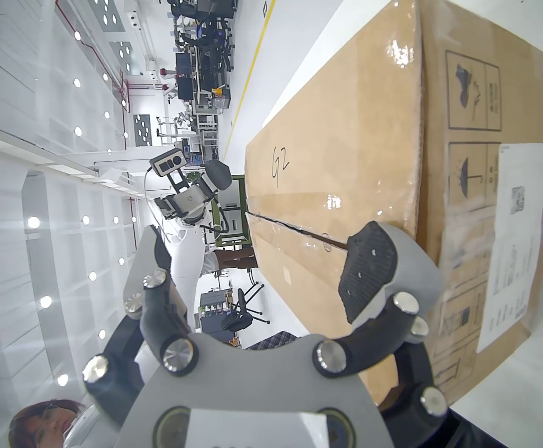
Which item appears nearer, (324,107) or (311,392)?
(311,392)

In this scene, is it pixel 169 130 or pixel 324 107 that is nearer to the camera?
pixel 324 107

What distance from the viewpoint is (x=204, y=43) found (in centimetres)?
356.6

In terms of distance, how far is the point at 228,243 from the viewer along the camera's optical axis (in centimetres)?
201.6

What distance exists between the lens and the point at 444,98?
0.074m

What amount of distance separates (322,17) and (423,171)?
1842mm

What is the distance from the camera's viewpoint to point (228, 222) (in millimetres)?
2105

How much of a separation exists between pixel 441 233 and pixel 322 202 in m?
0.076

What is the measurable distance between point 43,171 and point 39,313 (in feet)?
8.300

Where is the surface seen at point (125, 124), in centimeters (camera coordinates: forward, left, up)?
(559.9, 386.5, 267.2)

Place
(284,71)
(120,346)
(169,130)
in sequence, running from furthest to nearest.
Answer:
(169,130)
(284,71)
(120,346)

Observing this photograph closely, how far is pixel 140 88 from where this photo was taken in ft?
17.796

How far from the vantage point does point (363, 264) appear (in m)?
0.087

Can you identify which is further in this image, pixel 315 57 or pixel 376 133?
pixel 315 57

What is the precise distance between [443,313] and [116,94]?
751.3cm

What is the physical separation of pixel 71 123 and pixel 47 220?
205.8 centimetres

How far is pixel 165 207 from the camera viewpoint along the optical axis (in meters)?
0.350

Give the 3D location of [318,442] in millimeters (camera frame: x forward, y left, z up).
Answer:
(41, -13, -49)

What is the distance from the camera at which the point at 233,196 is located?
6.804 ft

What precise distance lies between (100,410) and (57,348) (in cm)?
547.4

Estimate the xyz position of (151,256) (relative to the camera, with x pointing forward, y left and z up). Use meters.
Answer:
(0.097, 0.053, -0.018)

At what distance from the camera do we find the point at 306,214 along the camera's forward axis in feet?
0.574

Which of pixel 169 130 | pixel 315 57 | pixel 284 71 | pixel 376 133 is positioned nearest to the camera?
pixel 376 133
